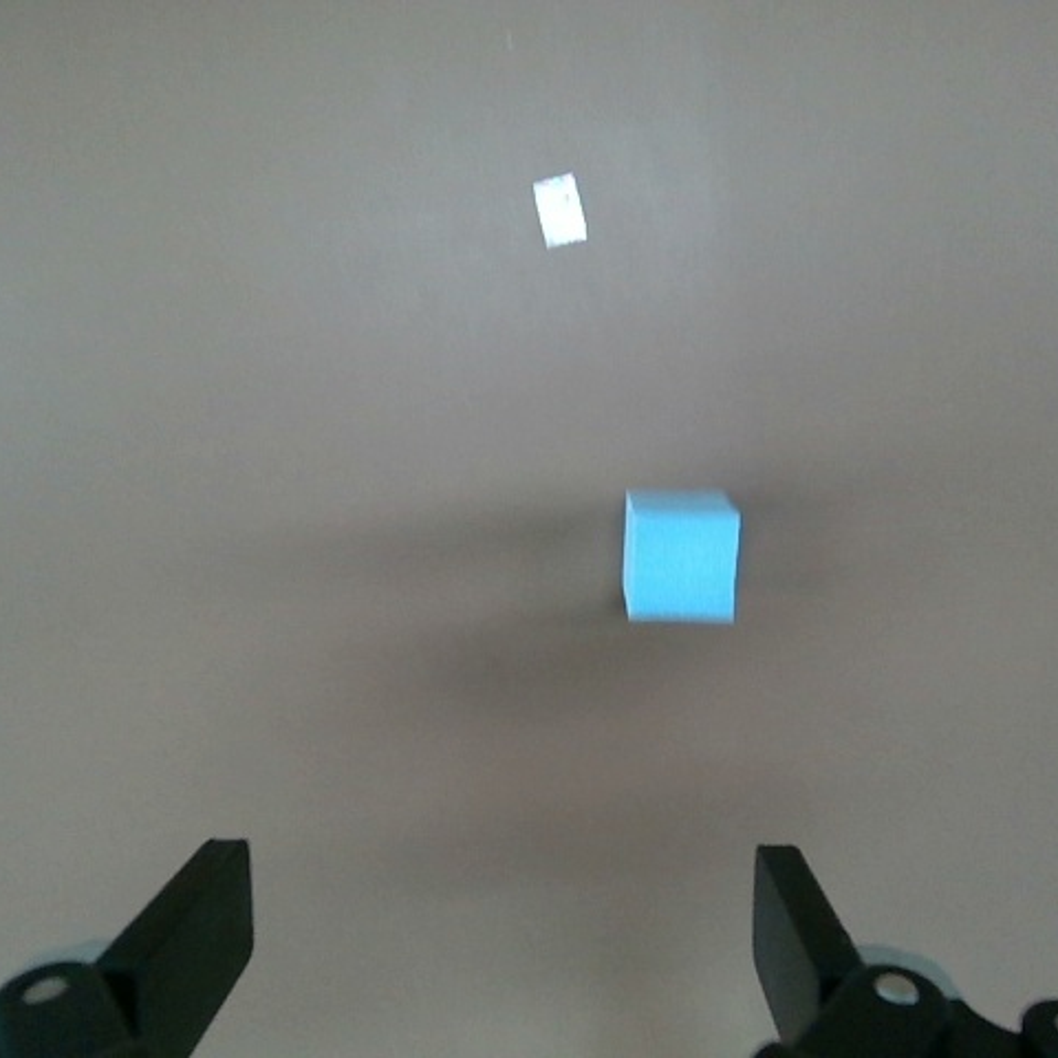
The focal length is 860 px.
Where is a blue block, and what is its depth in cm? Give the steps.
Location: (682, 534)
Edges: (624, 557), (737, 557)
Size in pixels = 737 - 624 = 113 px
Physical size ≈ 6.1 cm
Distance = focal length × physical size / size in pixels = 860 × 6.1 / 113 = 46.4 cm
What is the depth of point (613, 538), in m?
0.518
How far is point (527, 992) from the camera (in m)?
0.596
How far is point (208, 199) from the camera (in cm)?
47.2
